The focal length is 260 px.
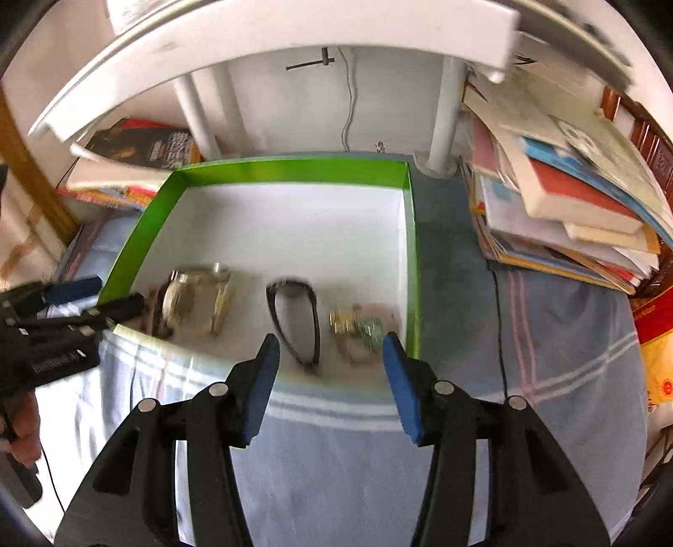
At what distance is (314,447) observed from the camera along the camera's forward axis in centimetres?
17.1

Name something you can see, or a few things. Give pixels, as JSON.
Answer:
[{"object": "white shelf", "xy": [262, 29]}, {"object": "blue striped cloth", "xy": [544, 414]}, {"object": "black band", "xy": [295, 320]}]

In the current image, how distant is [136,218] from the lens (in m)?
0.32

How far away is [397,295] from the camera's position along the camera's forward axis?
0.23 m

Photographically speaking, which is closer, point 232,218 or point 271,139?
point 232,218

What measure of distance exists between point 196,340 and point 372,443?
0.596 ft

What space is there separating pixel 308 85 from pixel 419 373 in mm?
389

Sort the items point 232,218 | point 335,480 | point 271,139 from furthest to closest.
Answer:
point 271,139 → point 232,218 → point 335,480

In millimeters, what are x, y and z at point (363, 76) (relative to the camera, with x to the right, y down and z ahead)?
(42, -279, 287)

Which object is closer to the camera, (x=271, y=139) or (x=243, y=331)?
(x=243, y=331)

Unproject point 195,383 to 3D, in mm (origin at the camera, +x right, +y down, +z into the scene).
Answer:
(-128, 102, 202)

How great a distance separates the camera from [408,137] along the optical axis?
36.5cm

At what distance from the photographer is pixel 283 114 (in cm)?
35.2

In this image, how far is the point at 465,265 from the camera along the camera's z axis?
242mm

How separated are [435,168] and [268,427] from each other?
1.216 feet

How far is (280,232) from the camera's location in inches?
11.01

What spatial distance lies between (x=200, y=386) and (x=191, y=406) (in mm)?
173

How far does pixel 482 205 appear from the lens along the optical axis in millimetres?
231
